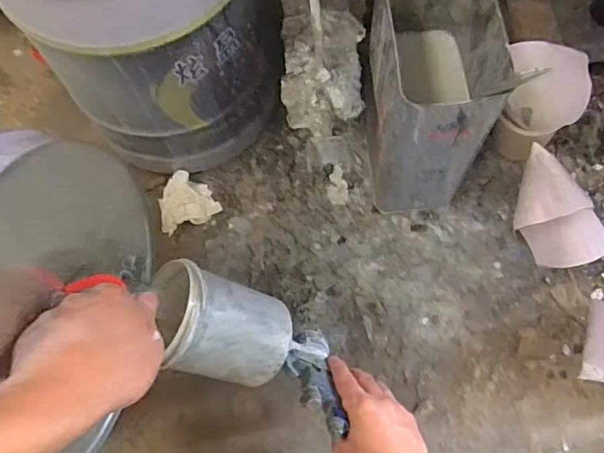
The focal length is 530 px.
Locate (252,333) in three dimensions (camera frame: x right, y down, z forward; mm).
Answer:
(-42, 93, 460)

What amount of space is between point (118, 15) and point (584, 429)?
2.126 ft

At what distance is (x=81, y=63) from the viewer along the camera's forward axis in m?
0.540

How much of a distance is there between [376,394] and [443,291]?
0.203 metres

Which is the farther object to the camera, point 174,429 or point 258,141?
point 258,141

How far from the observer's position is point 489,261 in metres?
0.664

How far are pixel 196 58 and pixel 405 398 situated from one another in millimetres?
443

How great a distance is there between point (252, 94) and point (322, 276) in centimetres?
24.4

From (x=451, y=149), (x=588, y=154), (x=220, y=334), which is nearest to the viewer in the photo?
(x=220, y=334)

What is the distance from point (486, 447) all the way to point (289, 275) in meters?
0.310

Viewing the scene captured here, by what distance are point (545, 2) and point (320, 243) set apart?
43.6 cm

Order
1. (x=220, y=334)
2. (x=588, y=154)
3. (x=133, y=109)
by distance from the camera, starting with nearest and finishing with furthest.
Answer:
1. (x=220, y=334)
2. (x=133, y=109)
3. (x=588, y=154)

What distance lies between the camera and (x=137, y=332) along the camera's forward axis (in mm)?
331

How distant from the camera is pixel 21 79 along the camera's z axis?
0.845 meters

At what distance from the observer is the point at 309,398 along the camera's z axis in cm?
48.7

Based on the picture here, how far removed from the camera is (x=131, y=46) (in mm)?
516

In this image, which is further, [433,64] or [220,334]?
[433,64]

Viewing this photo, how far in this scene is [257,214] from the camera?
70.7cm

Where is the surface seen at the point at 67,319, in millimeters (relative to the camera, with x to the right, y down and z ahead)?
(-141, 56, 325)

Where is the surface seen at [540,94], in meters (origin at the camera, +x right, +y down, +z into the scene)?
(0.292, -0.161, 0.639)

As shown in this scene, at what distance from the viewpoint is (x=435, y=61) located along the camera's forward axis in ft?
2.023

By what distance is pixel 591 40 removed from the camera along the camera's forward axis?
70.0cm
